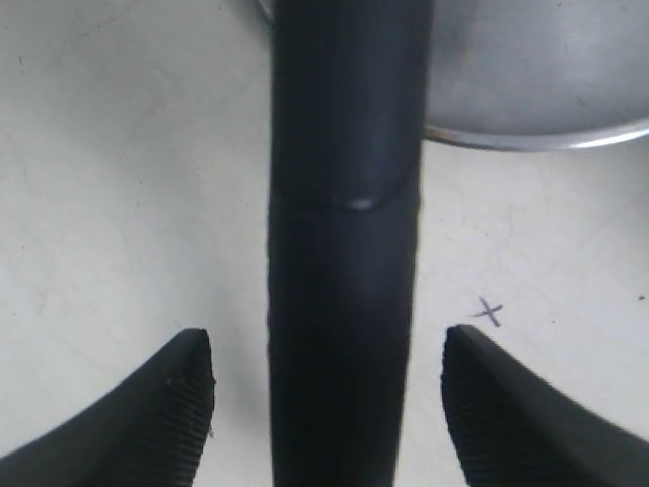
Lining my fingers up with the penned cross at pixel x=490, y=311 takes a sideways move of 4.9 cm right.
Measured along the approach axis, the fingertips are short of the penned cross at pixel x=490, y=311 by 3.1 cm.
